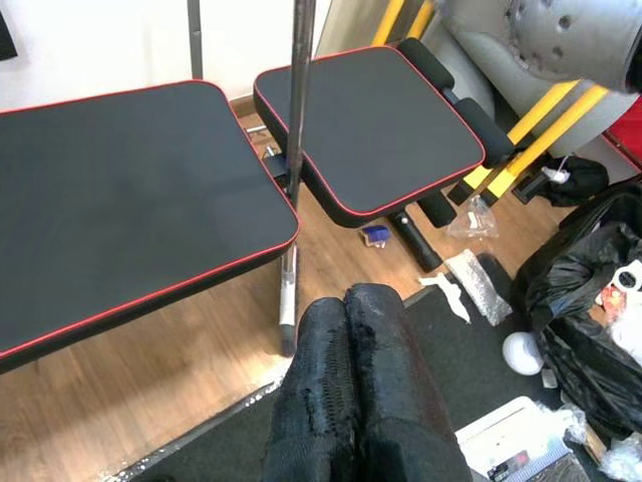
- In three-dimensional space, how far apart are the spot at <369, 204> and the spot at <571, 401> in centimeters? Roughly is fine.
- 77 cm.
- Locate the white ball and estimate the distance from the camera (centimeters).
- <524, 352>, 93 cm
- distance camera the spot at <240, 388>
I need it in centimeters. Roughly is fine.
- 80 cm.
- Where in the image can you see a black mat?
- <201, 458>
